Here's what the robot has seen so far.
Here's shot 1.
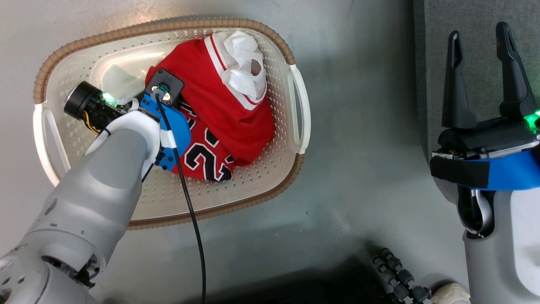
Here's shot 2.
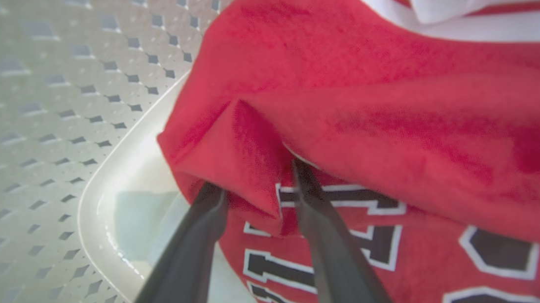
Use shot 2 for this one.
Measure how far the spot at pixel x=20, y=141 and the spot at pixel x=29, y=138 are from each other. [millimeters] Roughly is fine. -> That's roughly 4 millimetres.
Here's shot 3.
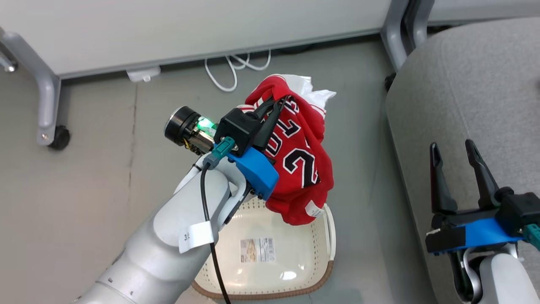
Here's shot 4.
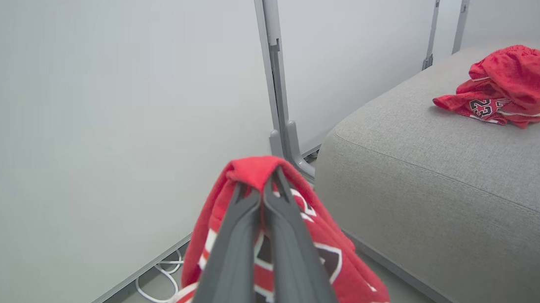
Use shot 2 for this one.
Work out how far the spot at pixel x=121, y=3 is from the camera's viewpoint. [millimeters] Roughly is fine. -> Maybe 85 millimetres.
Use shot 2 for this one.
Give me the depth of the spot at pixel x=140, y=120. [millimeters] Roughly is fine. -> 146 millimetres.
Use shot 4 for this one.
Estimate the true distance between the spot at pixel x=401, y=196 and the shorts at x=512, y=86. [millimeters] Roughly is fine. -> 239 millimetres
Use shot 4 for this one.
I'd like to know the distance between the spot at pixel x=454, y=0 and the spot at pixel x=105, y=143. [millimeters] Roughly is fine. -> About 1604 millimetres, straight-line.
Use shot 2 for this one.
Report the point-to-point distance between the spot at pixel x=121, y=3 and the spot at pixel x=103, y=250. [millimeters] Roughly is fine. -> I'd say 142 millimetres.
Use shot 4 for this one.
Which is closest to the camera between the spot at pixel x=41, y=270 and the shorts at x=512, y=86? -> The nearer one is the shorts at x=512, y=86.
